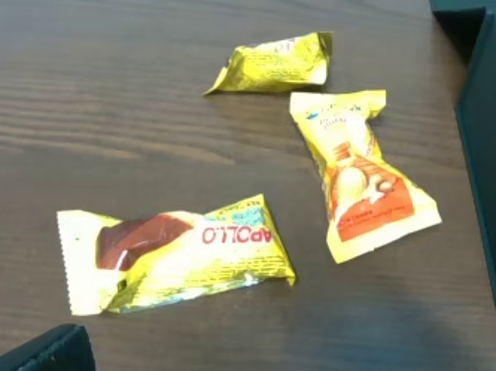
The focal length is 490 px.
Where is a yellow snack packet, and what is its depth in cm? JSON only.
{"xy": [283, 66], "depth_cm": 35.9}
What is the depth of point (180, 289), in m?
0.244
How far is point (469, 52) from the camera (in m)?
0.437
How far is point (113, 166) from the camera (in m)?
0.310
